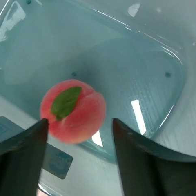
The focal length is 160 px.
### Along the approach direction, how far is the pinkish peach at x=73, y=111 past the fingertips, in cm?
1.1 centimetres

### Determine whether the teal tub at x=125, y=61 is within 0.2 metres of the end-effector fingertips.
Yes

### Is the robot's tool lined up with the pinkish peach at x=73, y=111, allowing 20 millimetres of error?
Yes

